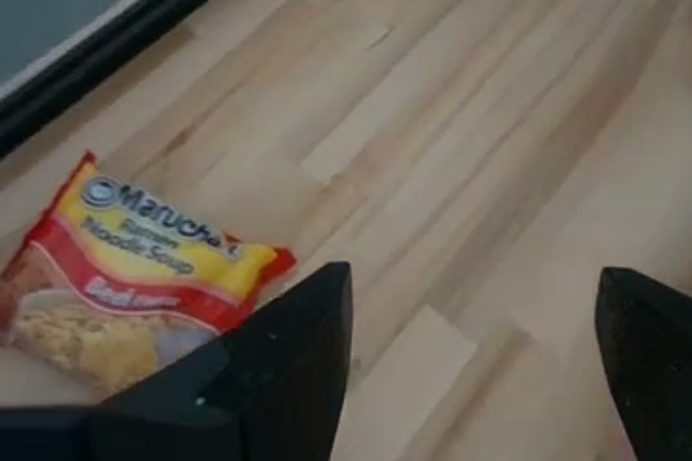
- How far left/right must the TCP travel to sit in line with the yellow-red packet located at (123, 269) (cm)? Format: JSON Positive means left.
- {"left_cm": 16.9}
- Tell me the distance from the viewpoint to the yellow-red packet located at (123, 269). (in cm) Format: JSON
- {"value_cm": 32.3}
